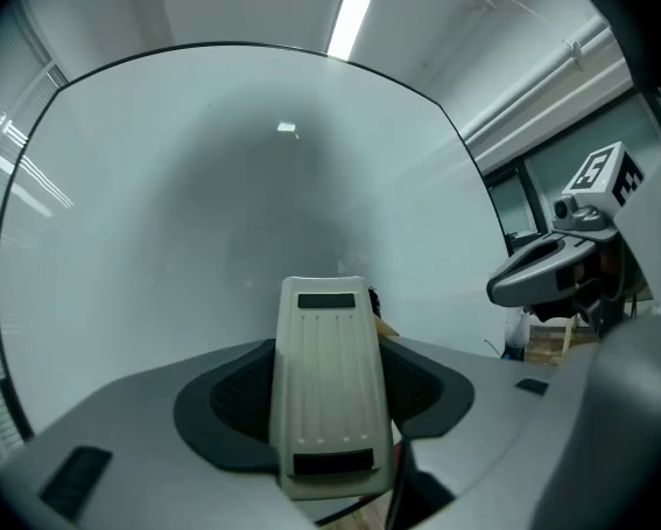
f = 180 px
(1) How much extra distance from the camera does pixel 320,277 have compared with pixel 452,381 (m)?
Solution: It's 0.152 m deeper.
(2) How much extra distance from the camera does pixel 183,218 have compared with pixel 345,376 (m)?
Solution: It's 0.078 m deeper.
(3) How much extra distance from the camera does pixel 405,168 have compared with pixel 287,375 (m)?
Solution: It's 0.235 m deeper.
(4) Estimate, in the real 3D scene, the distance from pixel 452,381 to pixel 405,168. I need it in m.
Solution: Roughly 0.356 m.
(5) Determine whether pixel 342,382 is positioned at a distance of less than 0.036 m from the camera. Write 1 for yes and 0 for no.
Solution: 0
